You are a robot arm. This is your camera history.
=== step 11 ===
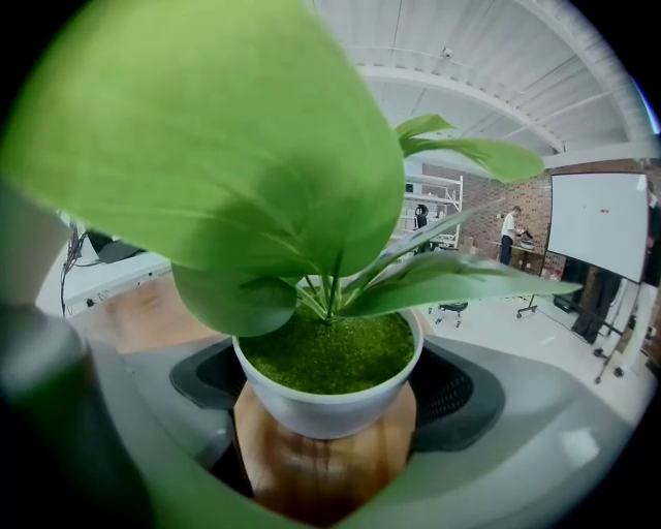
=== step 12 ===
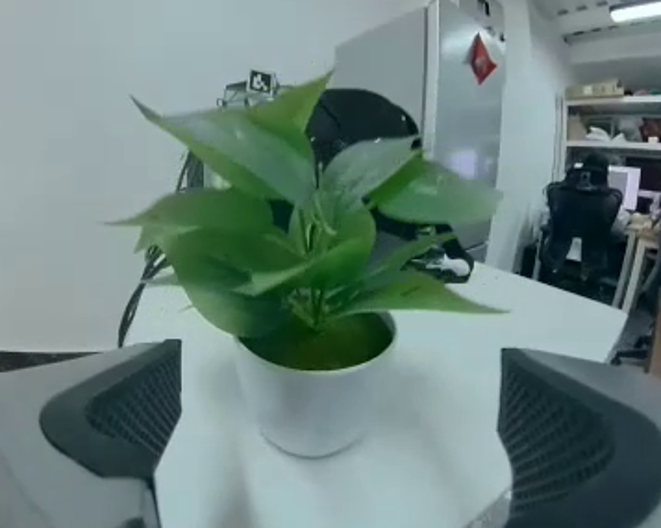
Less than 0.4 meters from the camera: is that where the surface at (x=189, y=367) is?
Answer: Yes.
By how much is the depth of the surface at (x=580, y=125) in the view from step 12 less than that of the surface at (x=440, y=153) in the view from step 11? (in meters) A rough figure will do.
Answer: 0.8 meters.
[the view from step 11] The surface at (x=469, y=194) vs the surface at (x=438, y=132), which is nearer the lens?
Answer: The surface at (x=438, y=132).
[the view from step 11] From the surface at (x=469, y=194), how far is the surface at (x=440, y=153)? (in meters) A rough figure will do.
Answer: Roughly 1.7 meters.
